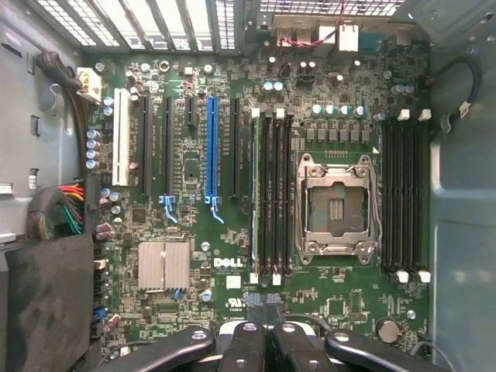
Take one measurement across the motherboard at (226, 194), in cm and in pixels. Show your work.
Physical size ≈ 30.7 cm
Edges: (101, 194), (427, 196)
Size in the image = √((427 - 101)² + (196 - 194)²) = 326 px
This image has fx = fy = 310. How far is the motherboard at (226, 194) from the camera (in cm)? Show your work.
Distance = focal length · physical size / size in the image = 310 · 30.7 / 326 = 29.2 cm
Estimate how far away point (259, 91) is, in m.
0.290
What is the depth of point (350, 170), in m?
0.289
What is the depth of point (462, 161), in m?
0.258
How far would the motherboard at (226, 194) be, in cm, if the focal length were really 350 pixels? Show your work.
Distance = focal length · physical size / size in the image = 350 · 30.7 / 326 = 33.0 cm
